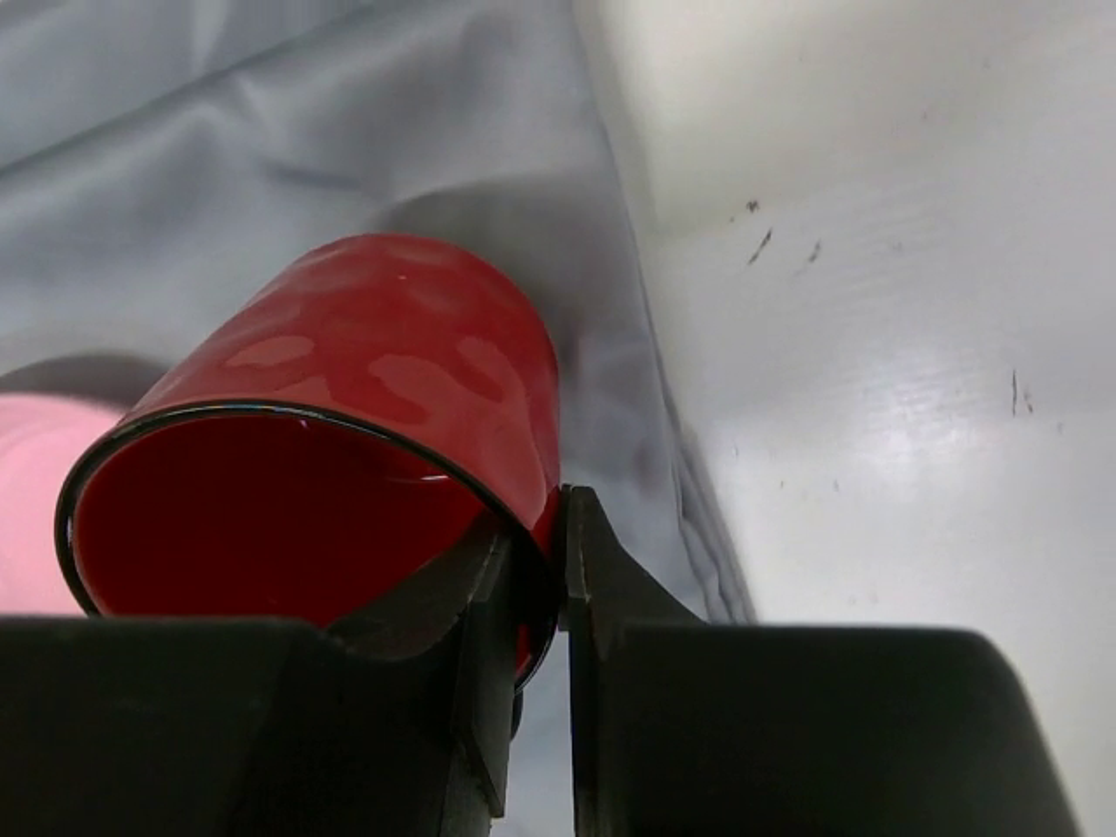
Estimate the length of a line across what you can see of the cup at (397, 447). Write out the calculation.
Physical span ≈ 7.5 cm
Edge pixels: (137, 406), (559, 473)
Span in the image = √((559 − 137)² + (473 − 406)²) = 427 px
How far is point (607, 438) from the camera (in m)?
0.215
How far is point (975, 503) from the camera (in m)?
0.212
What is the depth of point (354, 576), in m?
0.167
